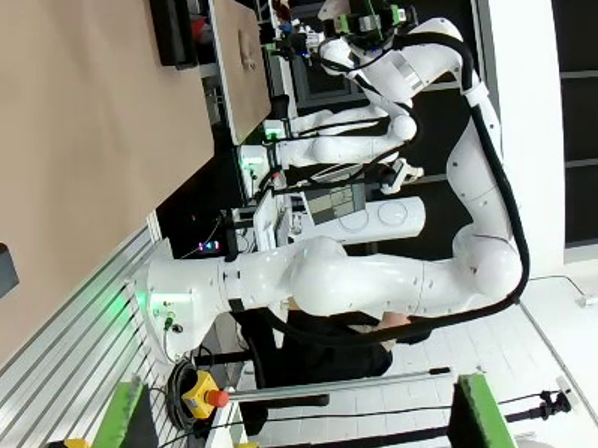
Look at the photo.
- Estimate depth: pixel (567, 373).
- The depth is 344.8 centimetres.
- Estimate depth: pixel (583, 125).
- The depth is 468.7 centimetres.
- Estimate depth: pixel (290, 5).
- The depth is 454.3 centimetres.
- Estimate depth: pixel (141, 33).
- The depth is 78.0 centimetres.
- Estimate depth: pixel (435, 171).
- The depth is 504.8 centimetres.
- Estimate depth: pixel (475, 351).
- The depth is 412.0 centimetres.
